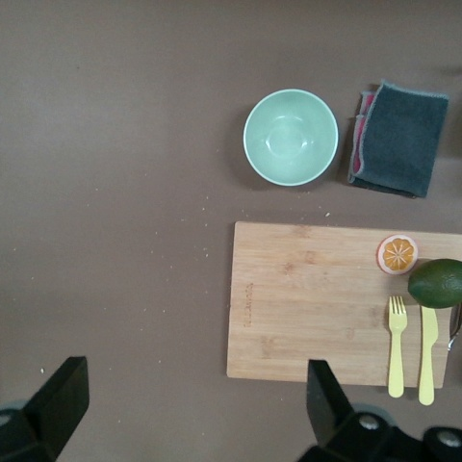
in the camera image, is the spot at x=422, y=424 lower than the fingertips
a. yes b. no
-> a.
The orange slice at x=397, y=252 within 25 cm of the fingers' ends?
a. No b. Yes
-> a.
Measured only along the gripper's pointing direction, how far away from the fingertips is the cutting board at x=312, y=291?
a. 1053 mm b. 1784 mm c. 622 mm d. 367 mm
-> d.
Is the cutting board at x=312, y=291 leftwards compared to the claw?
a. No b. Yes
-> a.
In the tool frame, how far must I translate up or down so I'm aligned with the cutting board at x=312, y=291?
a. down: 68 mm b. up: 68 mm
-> a.
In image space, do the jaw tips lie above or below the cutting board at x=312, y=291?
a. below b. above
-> a.
